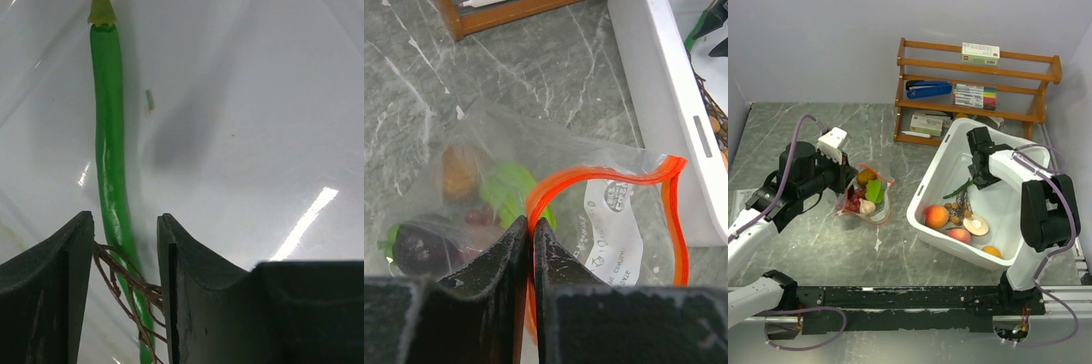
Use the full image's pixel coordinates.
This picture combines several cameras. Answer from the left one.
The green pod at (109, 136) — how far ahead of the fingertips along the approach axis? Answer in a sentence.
Along where the gripper points, the separation between its tips and the green pod at (109, 136) is 0.039 m.
